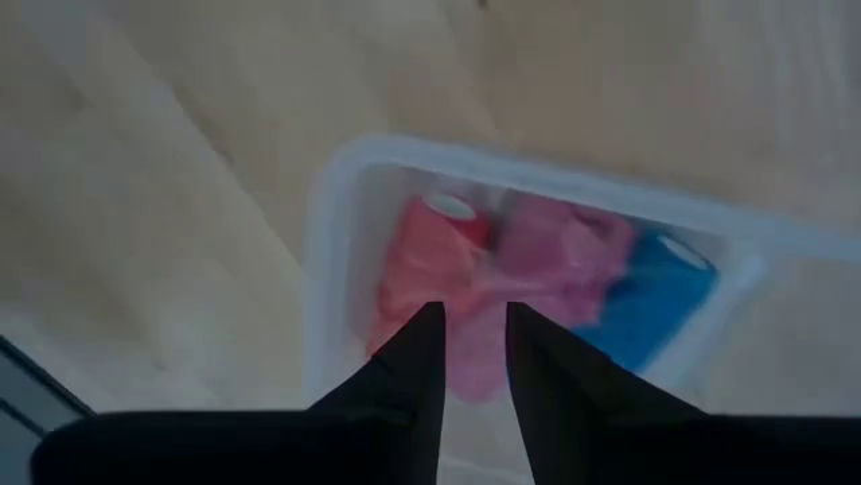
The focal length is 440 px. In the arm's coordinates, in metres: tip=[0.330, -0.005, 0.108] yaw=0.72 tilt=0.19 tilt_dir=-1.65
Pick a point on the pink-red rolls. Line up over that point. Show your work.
Pink-red rolls: at (463, 291)
Where the gripper would land: (487, 177)
Error right in the image ≈ -0.006 m
Error up in the image ≈ -0.045 m
Image right, in the arm's axes = (cos(yaw), sin(yaw)) = (cos(0.72), sin(0.72)) = (0.752, 0.659)
Image up, in the arm's axes = (-sin(yaw), cos(yaw)) = (-0.659, 0.752)
Move = error right × image right + error up × image up = -0.006 × (0.752, 0.659) + (-0.045) × (-0.659, 0.752) = (0.025, -0.038) m
Goal = tip + move = (0.330, -0.005) + (0.025, -0.038) = (0.355, -0.043) m
Length of the move = √(0.025² + (-0.038)²) = 0.045 m
Already lined up (within 0.02 m)? 0.045 ≥ 0.02, so no
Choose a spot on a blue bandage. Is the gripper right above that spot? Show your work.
Blue bandage: at (650, 303)
Where the gripper would land: (487, 177)
Error right in the image ≈ 0.078 m
Error up in the image ≈ -0.048 m
Image right, in the arm's axes = (cos(yaw), sin(yaw)) = (cos(0.72), sin(0.72)) = (0.752, 0.659)
Image up, in the arm's axes = (-sin(yaw), cos(yaw)) = (-0.659, 0.752)
Move = error right × image right + error up × image up = 0.078 × (0.752, 0.659) + (-0.048) × (-0.659, 0.752) = (0.090, 0.015) m
Goal = tip + move = (0.330, -0.005) + (0.090, 0.015) = (0.420, 0.010) m
Length of the move = √(0.090² + 0.015²) = 0.091 m
Lined up (within 0.02 m)? 0.091 ≥ 0.02, so no
